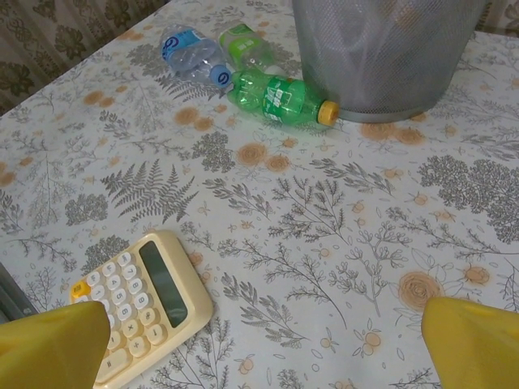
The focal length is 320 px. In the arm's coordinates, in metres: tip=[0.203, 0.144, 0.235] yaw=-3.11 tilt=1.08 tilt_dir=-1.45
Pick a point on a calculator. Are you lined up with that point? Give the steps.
Calculator: at (152, 293)
Going straight down, the gripper lands at: (308, 387)
Offset right in the picture ≈ -0.149 m
Offset up in the picture ≈ 0.086 m
Picture right, in the arm's axes = (cos(yaw), sin(yaw)) = (cos(-3.11), sin(-3.11)) = (-1.000, -0.032)
Picture up, in the arm's axes = (-sin(yaw), cos(yaw)) = (0.032, -1.000)
Move = offset right * picture right + offset up * picture up = -0.149 * (-1.000, -0.032) + 0.086 * (0.032, -1.000) = (0.152, -0.081) m
Target = tip + move = (0.203, 0.144) + (0.152, -0.081) = (0.355, 0.063) m
Distance to move = sqrt(0.152^2 + (-0.081)^2) = 0.172 m
Lined up (within 0.02 m)? 0.172 >= 0.02, so no
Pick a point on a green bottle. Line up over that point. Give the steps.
Green bottle: at (281, 99)
Going straight down, the gripper lands at: (308, 387)
Offset right in the picture ≈ 0.002 m
Offset up in the picture ≈ 0.316 m
Picture right, in the arm's axes = (cos(yaw), sin(yaw)) = (cos(-3.11), sin(-3.11)) = (-1.000, -0.032)
Picture up, in the arm's axes = (-sin(yaw), cos(yaw)) = (0.032, -1.000)
Move = offset right * picture right + offset up * picture up = 0.002 * (-1.000, -0.032) + 0.316 * (0.032, -1.000) = (0.008, -0.316) m
Target = tip + move = (0.203, 0.144) + (0.008, -0.316) = (0.211, -0.172) m
Distance to move = sqrt(0.008^2 + (-0.316)^2) = 0.316 m
Lined up before moving (within 0.02 m)? 0.316 >= 0.02, so no
